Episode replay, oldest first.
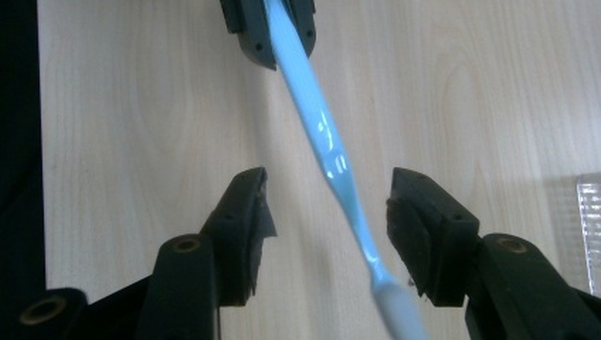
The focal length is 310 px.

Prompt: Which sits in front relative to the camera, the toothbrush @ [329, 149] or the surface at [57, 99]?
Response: toothbrush @ [329, 149]

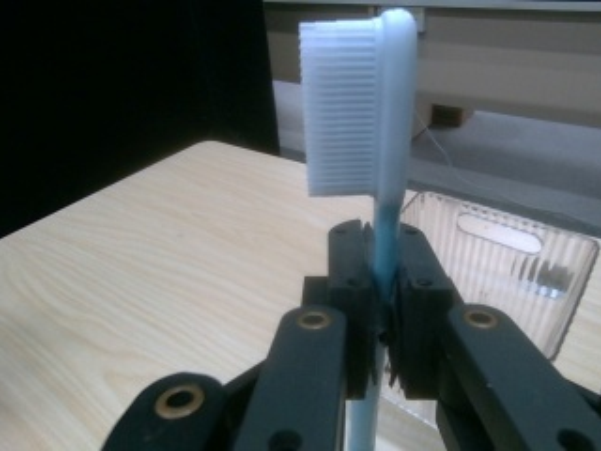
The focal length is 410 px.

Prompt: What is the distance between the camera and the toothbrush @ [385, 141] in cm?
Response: 7.2

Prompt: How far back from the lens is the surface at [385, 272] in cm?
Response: 8.3

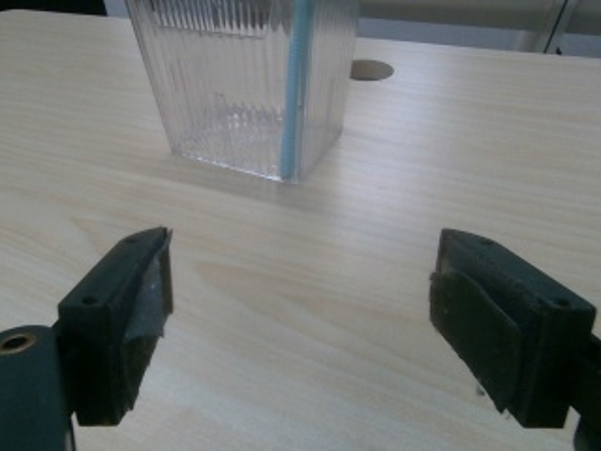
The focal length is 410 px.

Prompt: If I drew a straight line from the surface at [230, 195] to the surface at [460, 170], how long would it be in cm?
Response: 14.2

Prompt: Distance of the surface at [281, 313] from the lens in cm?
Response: 18.1

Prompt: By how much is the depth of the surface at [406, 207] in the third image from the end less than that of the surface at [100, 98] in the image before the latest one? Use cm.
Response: 112.2

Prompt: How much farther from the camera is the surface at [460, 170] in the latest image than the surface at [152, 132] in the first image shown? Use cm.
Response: 8.6

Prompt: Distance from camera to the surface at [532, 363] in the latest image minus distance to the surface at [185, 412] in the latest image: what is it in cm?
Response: -7.8

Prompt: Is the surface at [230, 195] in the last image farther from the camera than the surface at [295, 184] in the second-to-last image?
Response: No.

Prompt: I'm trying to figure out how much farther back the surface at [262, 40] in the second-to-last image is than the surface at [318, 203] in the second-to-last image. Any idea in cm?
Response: 83.8

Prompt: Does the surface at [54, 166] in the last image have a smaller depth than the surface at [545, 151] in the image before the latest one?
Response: Yes.

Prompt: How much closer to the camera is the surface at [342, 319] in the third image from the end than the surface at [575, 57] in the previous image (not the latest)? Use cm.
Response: 105.4

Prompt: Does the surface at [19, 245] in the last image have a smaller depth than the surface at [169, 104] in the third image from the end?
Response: No.

